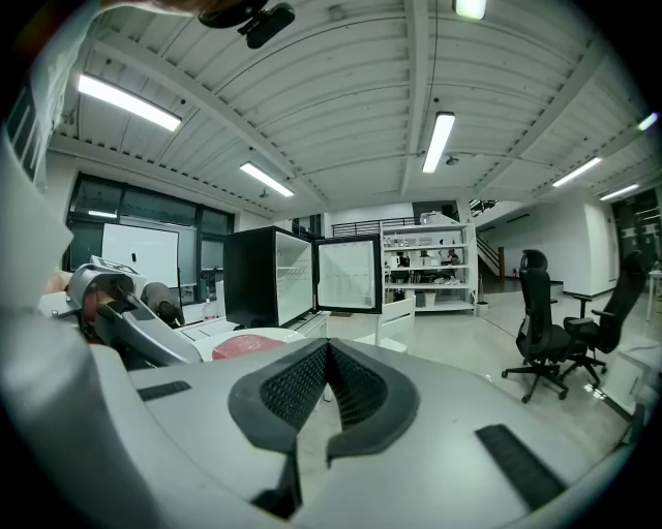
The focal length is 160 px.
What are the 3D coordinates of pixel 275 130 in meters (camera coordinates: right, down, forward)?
(-0.707, -1.764, 1.659)

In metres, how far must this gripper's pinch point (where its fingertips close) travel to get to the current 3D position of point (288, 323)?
0.693

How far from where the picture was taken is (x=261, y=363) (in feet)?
0.233

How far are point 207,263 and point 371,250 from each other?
3.881 m

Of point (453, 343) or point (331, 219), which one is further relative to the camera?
point (331, 219)

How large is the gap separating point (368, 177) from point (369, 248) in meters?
2.752

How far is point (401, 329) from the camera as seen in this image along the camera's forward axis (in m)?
0.985

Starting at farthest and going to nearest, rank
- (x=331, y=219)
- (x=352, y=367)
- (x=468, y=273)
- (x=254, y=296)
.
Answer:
(x=331, y=219) → (x=468, y=273) → (x=254, y=296) → (x=352, y=367)

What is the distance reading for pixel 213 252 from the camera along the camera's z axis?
3.317 metres

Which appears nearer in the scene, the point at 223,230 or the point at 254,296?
the point at 254,296

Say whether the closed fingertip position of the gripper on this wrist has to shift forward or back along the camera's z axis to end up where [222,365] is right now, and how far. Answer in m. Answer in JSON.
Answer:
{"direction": "back", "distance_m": 0.043}

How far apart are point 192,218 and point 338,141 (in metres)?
3.471

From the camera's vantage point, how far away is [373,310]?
839mm

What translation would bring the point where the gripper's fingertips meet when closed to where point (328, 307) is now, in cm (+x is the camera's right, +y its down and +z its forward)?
(0.5, 22.0, 82.4)

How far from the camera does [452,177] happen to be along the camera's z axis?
8.394ft

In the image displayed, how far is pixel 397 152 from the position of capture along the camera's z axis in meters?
2.113

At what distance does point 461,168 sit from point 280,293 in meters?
3.740

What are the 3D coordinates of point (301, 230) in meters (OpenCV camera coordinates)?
(-0.866, -1.014, 4.874)

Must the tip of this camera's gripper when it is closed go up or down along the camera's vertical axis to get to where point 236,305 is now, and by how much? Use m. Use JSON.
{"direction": "down", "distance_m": 0.160}

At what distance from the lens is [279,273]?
3.361 feet

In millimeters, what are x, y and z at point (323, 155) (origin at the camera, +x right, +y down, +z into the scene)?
(-90, -1772, 2283)

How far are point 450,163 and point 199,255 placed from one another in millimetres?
5055

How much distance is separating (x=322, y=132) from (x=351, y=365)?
2.502m

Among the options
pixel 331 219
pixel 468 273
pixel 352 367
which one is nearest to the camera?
pixel 352 367

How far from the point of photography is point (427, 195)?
322.0cm

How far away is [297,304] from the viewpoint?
100.5 centimetres
